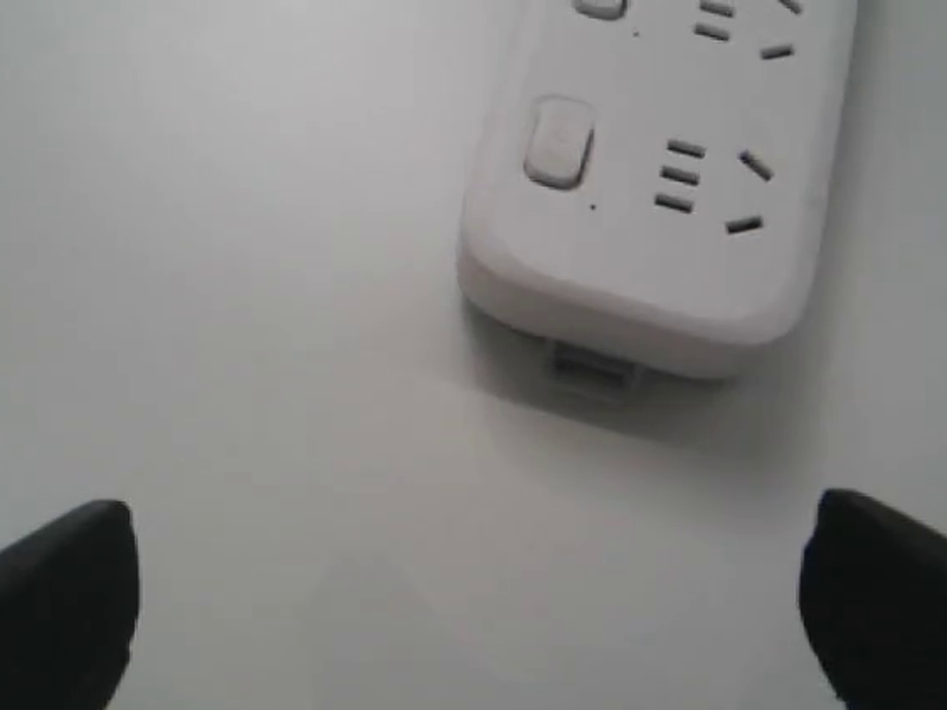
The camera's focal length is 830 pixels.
Can you estimate how wide the switch near (562, 133) actually is? Tell me briefly.
The width of the switch near (562, 133) is 1.1 cm.
